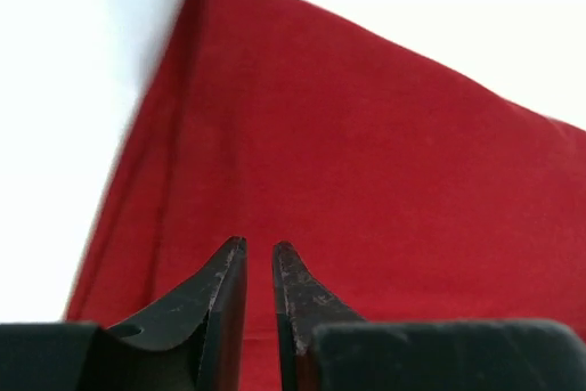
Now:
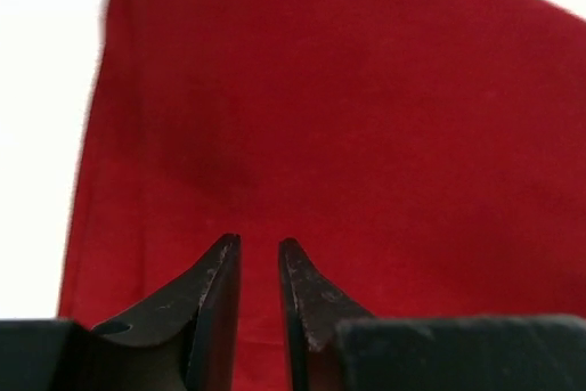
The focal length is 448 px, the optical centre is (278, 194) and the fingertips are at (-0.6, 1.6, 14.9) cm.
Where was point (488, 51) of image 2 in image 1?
[430, 111]
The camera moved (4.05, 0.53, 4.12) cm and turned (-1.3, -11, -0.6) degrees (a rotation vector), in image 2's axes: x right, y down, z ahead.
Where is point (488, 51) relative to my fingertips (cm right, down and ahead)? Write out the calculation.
Same point in image 1: (430, 111)
Lens distortion: small
With the camera's turn undone = (430, 111) rotated by (1.3, 11, 0.6) degrees = (536, 95)
Disparity in x = 536 - 488 = 48 px
Pixels from centre = 536 - 278 = 258 px
Depth = (focal length * move right - pixels from centre * move ahead) / disparity = (448 * 4.05 - 258 * 4.12) / 48 = (1814.4 - 1062.96) / 48 = 751.44 / 48 = 15.7 cm
Right of the camera = (x - centre x) * depth / focal length = (488 - 278) * 15.7 / 448 = 7.4 cm
Down from the camera = (y - centre y) * depth / focal length = (51 - 194) * 15.7 / 448 = -5.0 cm
From the fingertips = (right, down, depth) - fingertips = (7.4, -5.0, 15.7) - (-0.6, 1.6, 14.9) = (8.0, -6.6, 0.8) cm
Between the fingers? no
